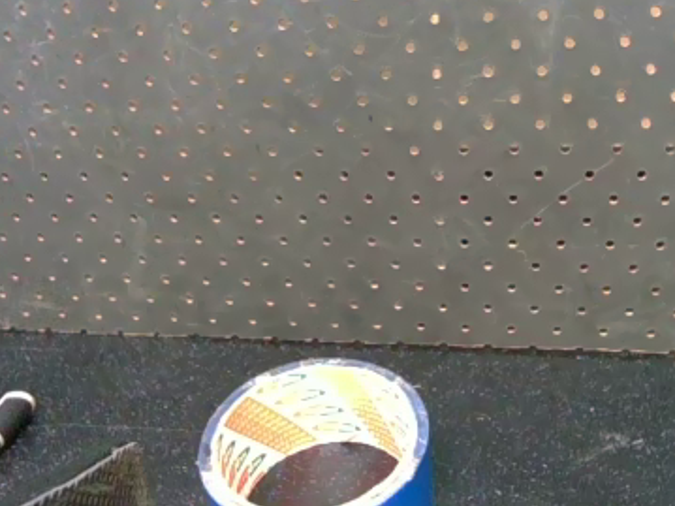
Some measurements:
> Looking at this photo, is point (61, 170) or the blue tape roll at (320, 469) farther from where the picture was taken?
point (61, 170)
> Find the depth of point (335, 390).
~28.7 centimetres
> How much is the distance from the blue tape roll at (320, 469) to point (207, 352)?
~12.6 centimetres
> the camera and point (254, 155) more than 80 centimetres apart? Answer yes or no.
no
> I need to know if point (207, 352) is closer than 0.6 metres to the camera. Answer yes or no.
yes
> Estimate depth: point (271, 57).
~32.6 centimetres
